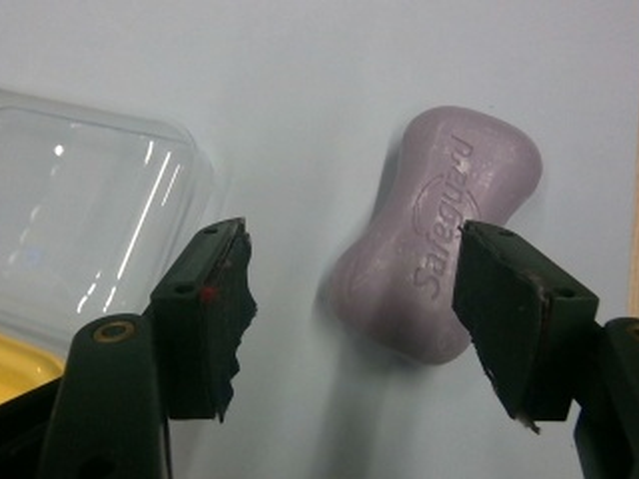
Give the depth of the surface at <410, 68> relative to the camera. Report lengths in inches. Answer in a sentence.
The surface at <410, 68> lies at roughly 7.8 inches from the camera.
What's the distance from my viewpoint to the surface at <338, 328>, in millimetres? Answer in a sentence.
The distance from the camera to the surface at <338, 328> is 166 millimetres.
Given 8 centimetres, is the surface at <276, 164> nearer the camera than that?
No.
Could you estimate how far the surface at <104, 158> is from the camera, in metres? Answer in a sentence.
From the lens, the surface at <104, 158> is about 0.198 metres away.
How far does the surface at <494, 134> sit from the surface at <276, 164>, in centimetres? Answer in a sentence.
The surface at <494, 134> lies at a distance from the surface at <276, 164> of about 8.8 centimetres.
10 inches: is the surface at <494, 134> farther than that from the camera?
No.
